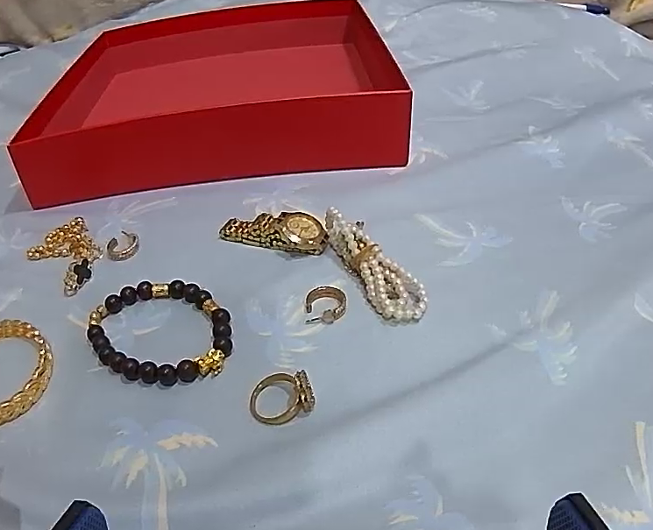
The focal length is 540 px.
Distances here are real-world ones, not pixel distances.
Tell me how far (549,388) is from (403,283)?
7.7 centimetres

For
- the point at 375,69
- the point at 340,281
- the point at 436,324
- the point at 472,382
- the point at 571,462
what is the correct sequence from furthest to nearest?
the point at 375,69
the point at 340,281
the point at 436,324
the point at 472,382
the point at 571,462

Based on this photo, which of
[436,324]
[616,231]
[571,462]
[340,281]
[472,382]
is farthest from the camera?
[616,231]

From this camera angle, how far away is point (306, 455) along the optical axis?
0.176 meters

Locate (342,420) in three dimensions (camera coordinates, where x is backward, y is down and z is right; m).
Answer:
(-0.187, 0.055, 0.006)

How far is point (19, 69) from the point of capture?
51.6 cm

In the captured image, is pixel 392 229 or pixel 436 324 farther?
pixel 392 229

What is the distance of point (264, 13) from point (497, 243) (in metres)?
0.335

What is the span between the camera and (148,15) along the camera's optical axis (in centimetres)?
59.5

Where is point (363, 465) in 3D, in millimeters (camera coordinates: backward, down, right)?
(-171, 66, 12)

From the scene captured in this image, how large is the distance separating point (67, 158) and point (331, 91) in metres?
0.206

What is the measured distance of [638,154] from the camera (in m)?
0.347

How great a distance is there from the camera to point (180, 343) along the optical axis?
0.717 ft

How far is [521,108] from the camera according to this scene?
0.394 meters

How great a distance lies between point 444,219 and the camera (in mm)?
280

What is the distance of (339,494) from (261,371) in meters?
0.061

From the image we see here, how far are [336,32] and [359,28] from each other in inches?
1.74

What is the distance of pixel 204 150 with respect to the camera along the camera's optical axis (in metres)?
0.301

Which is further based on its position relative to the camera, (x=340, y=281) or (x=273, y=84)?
(x=273, y=84)

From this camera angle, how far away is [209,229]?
0.281m

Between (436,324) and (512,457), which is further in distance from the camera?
(436,324)

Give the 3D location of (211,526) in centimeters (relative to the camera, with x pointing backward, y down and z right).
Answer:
(-15.5, 8.2, -3.7)

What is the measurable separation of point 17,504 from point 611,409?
0.226 metres
